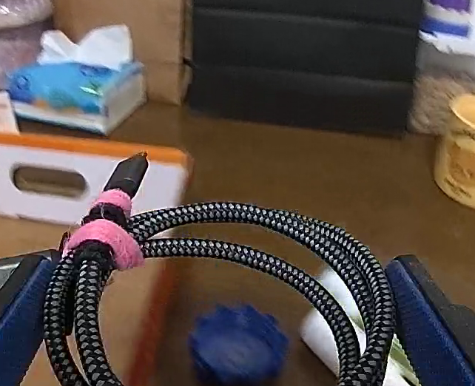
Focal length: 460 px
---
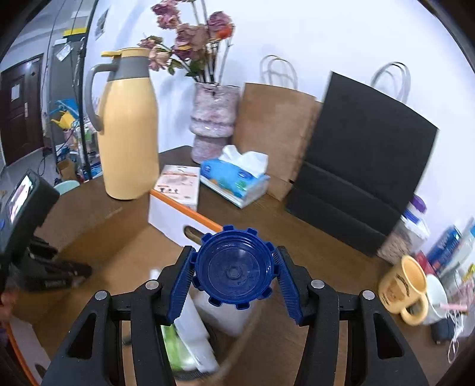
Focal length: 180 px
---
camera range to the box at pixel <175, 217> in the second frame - 10 inches.
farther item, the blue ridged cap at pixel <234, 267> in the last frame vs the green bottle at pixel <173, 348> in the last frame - The green bottle.
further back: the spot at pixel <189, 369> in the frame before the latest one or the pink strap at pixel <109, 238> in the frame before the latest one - The spot at pixel <189, 369> in the frame before the latest one.
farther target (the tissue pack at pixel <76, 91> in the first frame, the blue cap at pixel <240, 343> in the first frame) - The tissue pack.
